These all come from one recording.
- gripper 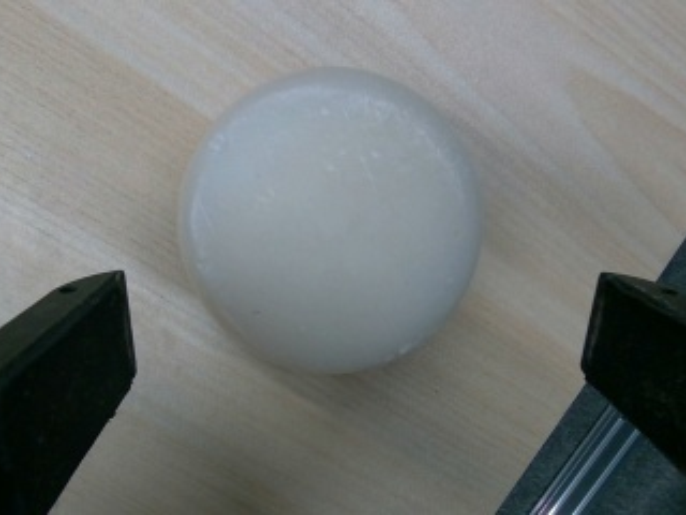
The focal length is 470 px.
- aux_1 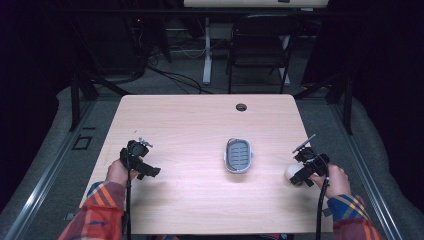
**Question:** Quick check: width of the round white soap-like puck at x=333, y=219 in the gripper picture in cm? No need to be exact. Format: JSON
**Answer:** {"estimate_cm": 6}

